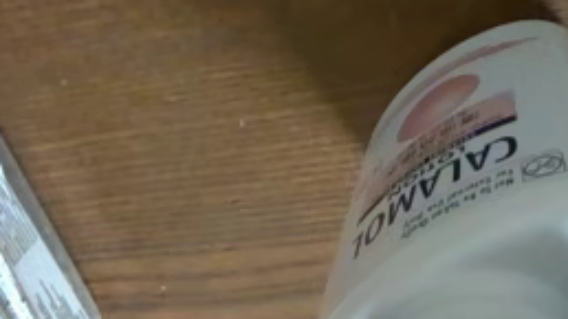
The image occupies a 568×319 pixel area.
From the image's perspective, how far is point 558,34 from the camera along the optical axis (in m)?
0.158

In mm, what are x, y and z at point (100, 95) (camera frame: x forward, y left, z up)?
(204, 47, 17)

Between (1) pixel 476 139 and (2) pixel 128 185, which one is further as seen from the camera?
(2) pixel 128 185

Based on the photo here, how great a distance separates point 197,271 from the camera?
0.734 ft

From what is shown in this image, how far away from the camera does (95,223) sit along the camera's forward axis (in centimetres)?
22.4

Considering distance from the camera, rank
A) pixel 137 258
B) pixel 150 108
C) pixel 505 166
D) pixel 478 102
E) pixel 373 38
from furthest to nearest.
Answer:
pixel 137 258 > pixel 150 108 > pixel 373 38 > pixel 478 102 > pixel 505 166

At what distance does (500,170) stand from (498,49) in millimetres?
60

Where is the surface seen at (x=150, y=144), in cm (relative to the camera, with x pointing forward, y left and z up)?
(20.8, 3.5, 0.5)

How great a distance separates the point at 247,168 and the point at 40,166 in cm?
5.8

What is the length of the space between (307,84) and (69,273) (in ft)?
0.296

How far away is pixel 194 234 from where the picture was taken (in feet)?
0.715

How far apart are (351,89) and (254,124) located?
2.9cm

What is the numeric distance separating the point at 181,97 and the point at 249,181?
0.029m

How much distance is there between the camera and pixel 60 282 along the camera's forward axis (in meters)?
0.218

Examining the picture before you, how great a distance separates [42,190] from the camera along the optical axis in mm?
222

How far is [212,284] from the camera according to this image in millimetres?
225

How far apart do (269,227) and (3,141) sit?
0.074 m

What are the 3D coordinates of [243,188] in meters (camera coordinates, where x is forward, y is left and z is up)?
(0.208, 0.010, -0.008)

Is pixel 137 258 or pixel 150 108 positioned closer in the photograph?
pixel 150 108

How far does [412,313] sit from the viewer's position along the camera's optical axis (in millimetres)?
93

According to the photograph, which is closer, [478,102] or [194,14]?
[478,102]

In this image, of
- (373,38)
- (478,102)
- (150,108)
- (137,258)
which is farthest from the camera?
(137,258)

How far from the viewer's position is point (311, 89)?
190 mm
